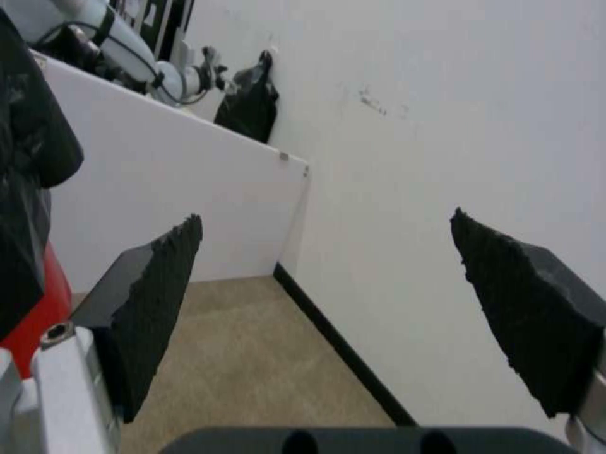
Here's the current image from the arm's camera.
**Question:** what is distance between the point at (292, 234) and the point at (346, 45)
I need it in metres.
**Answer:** Approx. 0.586 metres.

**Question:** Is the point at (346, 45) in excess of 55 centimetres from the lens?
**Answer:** Yep.

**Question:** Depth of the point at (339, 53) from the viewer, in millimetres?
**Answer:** Approx. 1174 millimetres.

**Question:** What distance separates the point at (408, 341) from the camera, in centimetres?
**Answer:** Approx. 97.7 centimetres.

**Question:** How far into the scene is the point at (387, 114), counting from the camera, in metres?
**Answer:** Approx. 1.054 metres.

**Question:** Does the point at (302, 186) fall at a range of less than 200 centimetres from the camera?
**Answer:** Yep.

